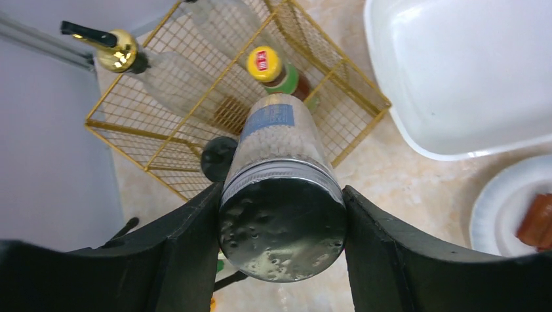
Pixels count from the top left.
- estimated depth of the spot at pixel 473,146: 36.6 cm
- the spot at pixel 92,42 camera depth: 21.0 cm
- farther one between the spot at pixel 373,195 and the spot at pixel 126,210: the spot at pixel 126,210
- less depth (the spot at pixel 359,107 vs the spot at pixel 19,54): the spot at pixel 359,107
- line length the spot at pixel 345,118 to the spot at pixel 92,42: 36.0 cm
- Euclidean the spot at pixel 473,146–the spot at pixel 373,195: 15.4 cm
